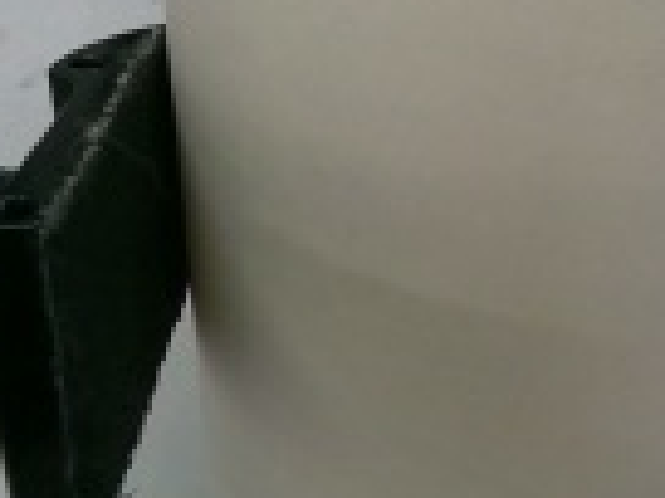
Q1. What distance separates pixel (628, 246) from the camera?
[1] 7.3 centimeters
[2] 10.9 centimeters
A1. [1] 7.3 centimeters

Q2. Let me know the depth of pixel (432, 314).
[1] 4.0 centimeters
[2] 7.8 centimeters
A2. [2] 7.8 centimeters

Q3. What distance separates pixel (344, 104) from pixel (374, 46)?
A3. 0.5 centimeters

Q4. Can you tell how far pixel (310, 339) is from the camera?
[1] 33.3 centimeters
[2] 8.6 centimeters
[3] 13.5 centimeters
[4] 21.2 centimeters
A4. [2] 8.6 centimeters

